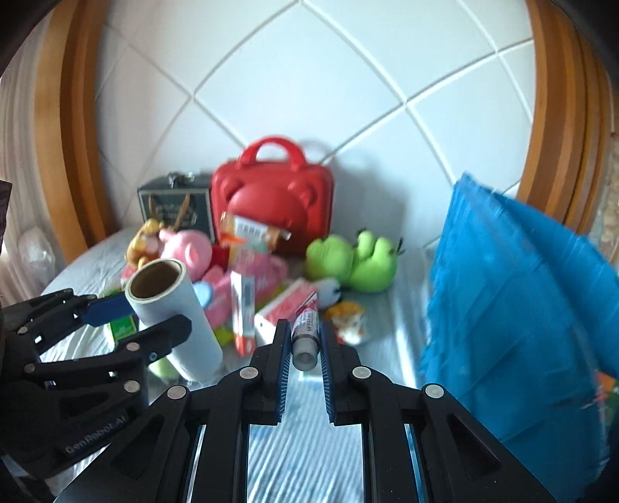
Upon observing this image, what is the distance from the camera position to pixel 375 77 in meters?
0.453

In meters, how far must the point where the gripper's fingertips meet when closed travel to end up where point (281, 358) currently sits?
0.041

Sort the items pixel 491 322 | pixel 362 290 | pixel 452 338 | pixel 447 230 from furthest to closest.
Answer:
pixel 362 290, pixel 447 230, pixel 452 338, pixel 491 322

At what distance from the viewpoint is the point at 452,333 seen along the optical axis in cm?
22.0

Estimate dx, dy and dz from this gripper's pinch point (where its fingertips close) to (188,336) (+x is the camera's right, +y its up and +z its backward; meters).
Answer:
(-0.074, -0.009, -0.002)

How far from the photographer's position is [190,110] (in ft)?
1.745

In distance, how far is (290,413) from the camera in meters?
0.303

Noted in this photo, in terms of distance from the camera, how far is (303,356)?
0.102m

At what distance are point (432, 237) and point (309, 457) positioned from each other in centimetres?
70.1

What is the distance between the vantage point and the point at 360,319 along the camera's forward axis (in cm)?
41.2

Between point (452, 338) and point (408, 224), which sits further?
point (408, 224)

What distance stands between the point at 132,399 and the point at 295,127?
64.6 cm

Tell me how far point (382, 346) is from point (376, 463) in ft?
1.329

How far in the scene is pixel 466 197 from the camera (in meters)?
0.297

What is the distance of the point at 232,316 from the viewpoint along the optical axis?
1.290ft

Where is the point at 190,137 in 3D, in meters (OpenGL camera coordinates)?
(-0.342, 0.379, -0.581)

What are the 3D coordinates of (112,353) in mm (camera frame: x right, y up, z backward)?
(-92, -42, -80)

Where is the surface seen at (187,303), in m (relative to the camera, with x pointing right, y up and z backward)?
(-0.072, -0.024, -0.133)

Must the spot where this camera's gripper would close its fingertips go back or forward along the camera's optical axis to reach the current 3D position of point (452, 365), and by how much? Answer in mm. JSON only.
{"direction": "forward", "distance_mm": 59}

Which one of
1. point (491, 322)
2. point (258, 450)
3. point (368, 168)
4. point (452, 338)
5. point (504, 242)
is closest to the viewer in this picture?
point (491, 322)

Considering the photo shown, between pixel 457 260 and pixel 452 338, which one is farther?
pixel 457 260

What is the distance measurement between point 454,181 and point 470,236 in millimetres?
459

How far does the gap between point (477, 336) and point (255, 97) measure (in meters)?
0.676

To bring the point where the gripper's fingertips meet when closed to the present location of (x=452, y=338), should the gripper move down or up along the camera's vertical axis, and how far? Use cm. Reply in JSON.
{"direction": "down", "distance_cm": 4.5}

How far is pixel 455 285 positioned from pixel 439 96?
0.540m

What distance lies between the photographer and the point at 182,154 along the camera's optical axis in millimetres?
614
